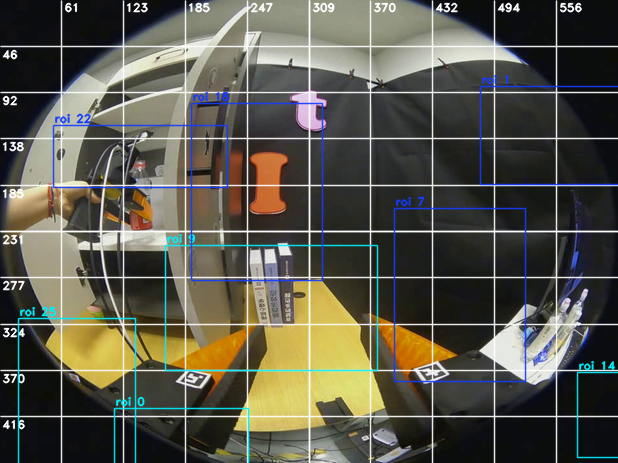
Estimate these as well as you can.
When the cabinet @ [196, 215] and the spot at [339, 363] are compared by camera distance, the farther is the spot at [339, 363].
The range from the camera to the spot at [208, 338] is 0.210 m.
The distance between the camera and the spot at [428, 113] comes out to 0.696 m.
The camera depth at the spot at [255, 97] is 0.771 m.
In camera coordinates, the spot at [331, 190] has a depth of 0.948 m.
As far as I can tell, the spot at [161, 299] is 0.486 m from the camera.
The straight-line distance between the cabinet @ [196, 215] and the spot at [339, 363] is 0.507 m.
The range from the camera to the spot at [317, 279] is 1.014 m.
